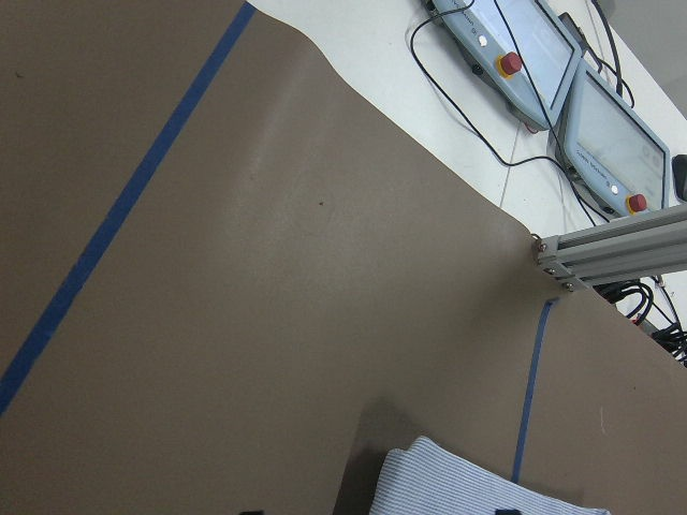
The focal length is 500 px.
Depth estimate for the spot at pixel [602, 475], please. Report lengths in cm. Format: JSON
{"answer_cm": 52.9}
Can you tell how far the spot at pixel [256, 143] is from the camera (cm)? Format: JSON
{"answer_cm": 37.3}
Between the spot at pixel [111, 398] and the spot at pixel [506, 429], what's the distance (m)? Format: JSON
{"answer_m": 0.342}
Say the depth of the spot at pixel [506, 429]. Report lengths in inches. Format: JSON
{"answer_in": 18.2}
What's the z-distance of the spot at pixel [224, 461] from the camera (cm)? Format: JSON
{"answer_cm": 31.5}
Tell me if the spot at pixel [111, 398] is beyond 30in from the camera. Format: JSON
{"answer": false}
